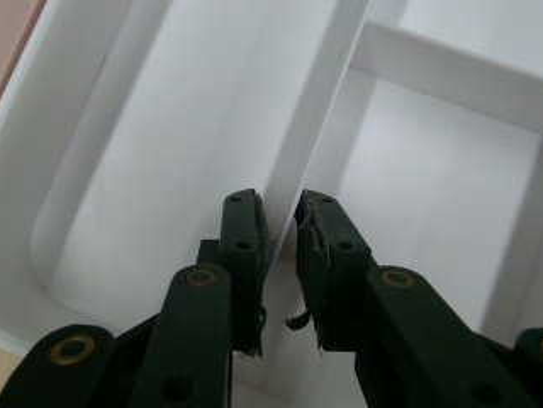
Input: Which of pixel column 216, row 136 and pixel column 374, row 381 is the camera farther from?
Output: Between pixel column 216, row 136 and pixel column 374, row 381, the more distant from the lens is pixel column 216, row 136.
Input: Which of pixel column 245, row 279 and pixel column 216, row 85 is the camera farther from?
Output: Between pixel column 245, row 279 and pixel column 216, row 85, the more distant from the lens is pixel column 216, row 85.
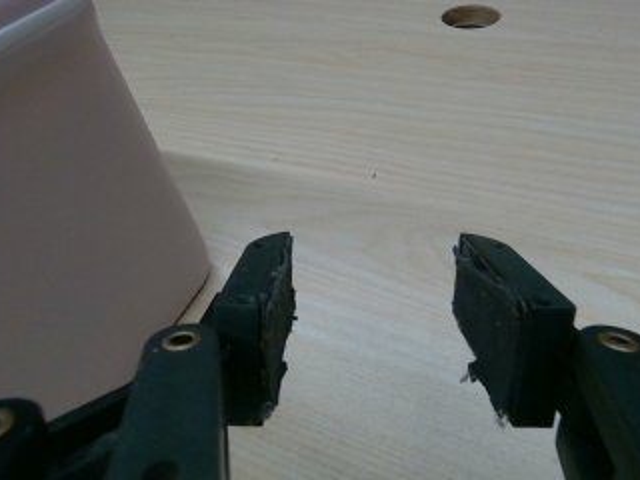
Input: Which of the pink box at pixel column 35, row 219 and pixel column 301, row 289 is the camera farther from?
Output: Between the pink box at pixel column 35, row 219 and pixel column 301, row 289, the more distant from the lens is pixel column 301, row 289.
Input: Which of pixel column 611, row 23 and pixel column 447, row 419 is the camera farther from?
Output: Between pixel column 611, row 23 and pixel column 447, row 419, the more distant from the lens is pixel column 611, row 23.
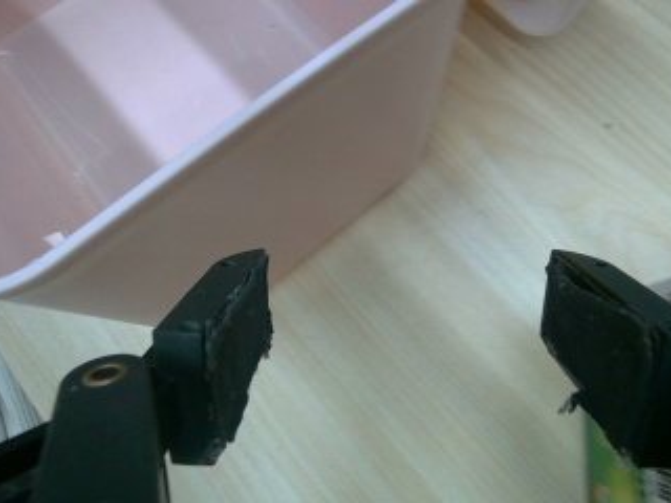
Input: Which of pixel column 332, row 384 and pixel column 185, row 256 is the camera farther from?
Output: Between pixel column 332, row 384 and pixel column 185, row 256, the more distant from the lens is pixel column 332, row 384.
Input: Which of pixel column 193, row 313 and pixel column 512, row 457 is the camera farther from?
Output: Between pixel column 193, row 313 and pixel column 512, row 457, the more distant from the lens is pixel column 512, row 457.
